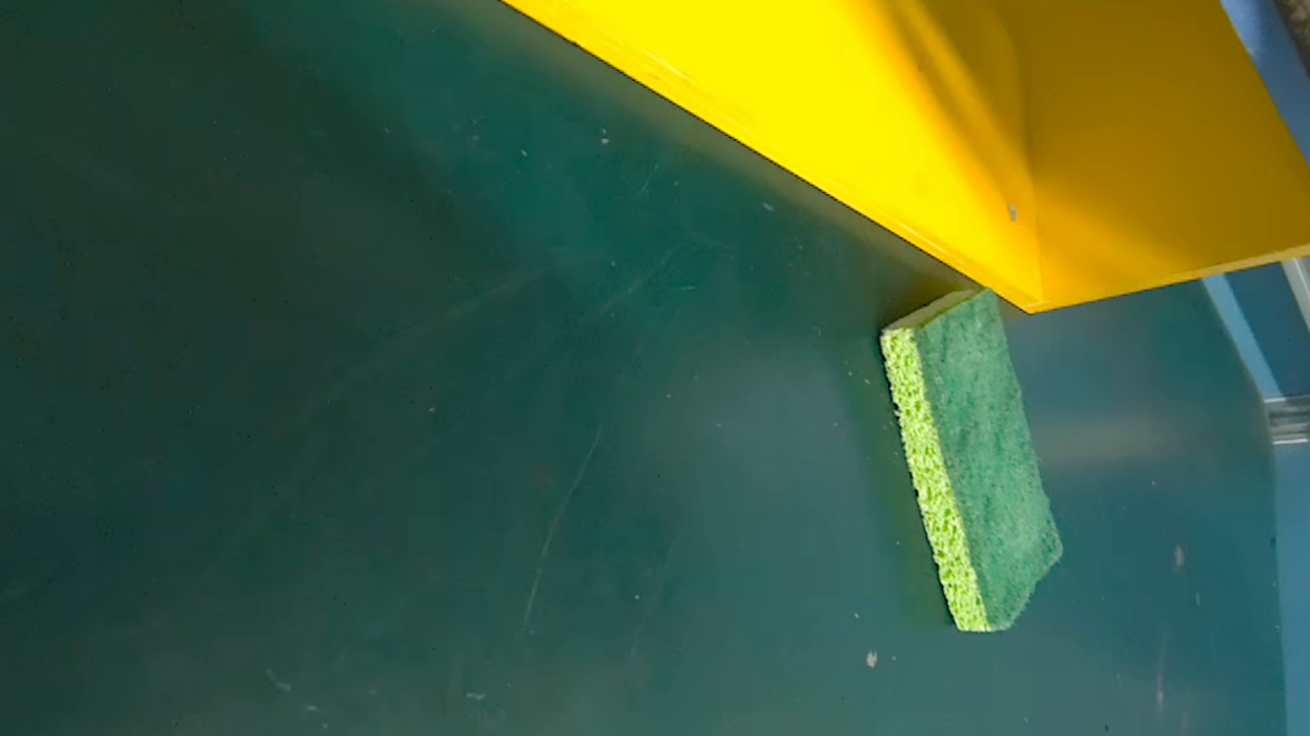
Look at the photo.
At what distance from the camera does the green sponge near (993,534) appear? 31.5 cm.
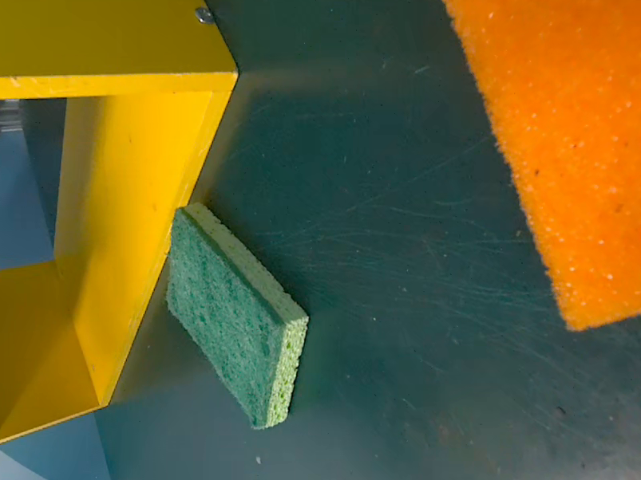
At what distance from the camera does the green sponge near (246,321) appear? 27.4 cm.
